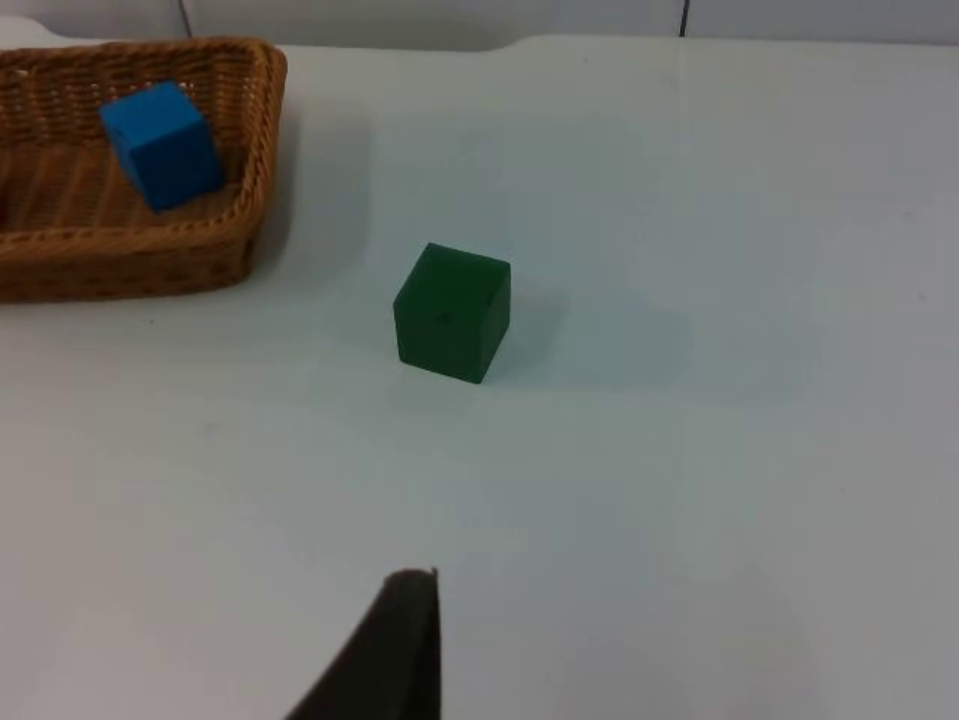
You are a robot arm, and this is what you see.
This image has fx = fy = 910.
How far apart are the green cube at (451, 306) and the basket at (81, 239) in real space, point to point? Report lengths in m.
About 0.199 m apart.
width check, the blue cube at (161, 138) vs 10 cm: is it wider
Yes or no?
No
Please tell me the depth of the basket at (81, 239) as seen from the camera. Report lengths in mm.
About 484 mm.
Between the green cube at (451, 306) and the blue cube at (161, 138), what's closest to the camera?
The green cube, by the look of it.
